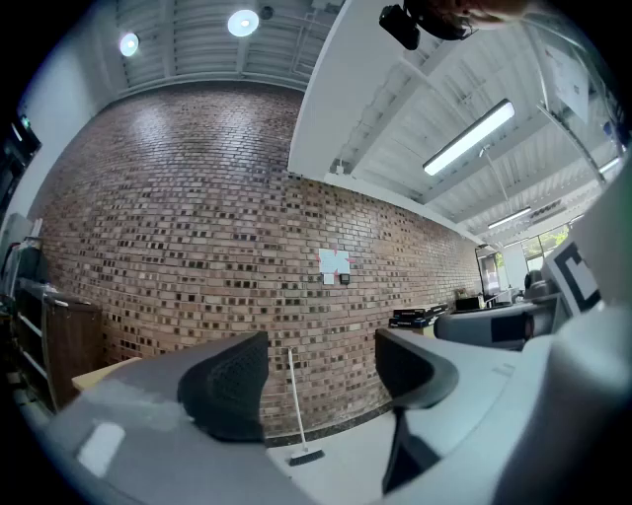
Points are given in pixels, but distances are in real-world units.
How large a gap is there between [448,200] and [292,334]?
3411mm

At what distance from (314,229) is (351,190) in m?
0.746

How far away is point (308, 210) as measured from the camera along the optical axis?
1.362 metres

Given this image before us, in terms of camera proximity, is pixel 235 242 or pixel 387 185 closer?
pixel 235 242

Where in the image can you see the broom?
(296, 409)

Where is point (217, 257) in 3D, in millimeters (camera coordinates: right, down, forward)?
(-763, 11, 977)

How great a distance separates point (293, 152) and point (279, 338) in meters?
1.594

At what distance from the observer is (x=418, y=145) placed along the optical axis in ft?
4.513

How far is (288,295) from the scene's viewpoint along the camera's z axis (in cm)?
108.8

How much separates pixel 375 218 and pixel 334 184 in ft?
2.019

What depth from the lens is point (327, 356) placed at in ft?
3.409

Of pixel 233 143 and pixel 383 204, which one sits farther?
pixel 383 204

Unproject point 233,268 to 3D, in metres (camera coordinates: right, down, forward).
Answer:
(-0.638, 0.091, 0.999)

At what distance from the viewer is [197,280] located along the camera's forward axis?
88.2cm

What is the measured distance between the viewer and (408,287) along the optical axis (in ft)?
5.041

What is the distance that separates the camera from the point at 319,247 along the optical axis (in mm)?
1293

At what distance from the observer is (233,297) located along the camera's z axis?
94.5 cm

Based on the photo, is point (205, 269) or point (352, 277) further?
point (352, 277)
